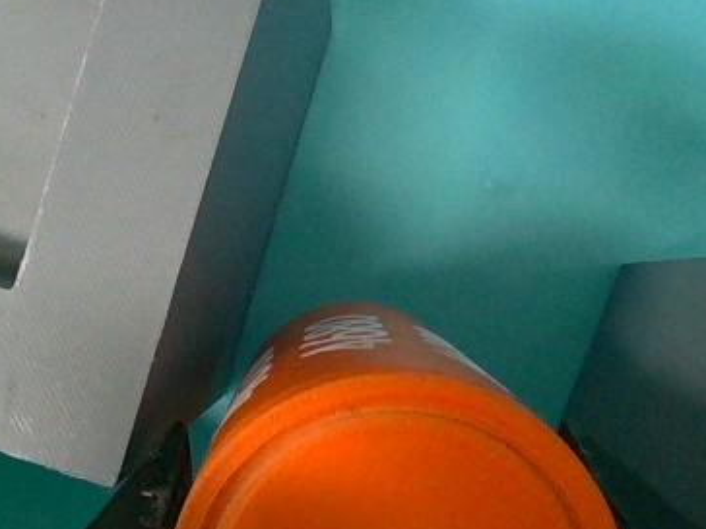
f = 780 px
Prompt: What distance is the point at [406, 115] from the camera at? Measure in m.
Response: 0.171 m

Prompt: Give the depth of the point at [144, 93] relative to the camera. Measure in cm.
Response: 9.3 cm

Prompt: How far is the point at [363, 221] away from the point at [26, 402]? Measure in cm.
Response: 9.4 cm

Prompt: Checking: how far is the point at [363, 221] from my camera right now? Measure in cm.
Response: 17.1 cm

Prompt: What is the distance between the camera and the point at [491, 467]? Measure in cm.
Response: 7.6 cm

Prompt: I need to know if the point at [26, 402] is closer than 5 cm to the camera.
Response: no

